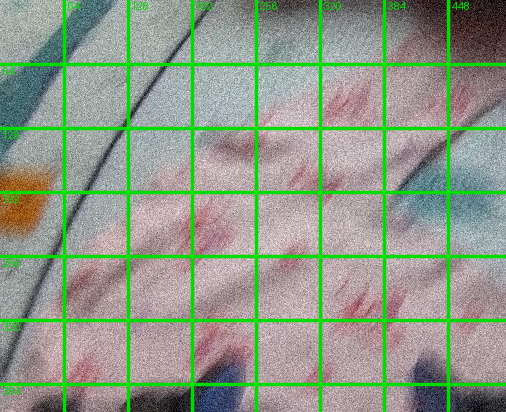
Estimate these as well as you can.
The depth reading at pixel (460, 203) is 31.9 cm.
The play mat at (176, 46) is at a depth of 45.5 cm.
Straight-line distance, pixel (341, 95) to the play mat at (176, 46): 18.4 cm.
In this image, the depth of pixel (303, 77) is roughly 40.2 cm.
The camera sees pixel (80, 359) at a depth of 31.4 cm.
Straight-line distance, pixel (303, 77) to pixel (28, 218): 27.5 cm.
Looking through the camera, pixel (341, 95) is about 38.5 cm away.
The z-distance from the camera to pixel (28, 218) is 38.5 cm.
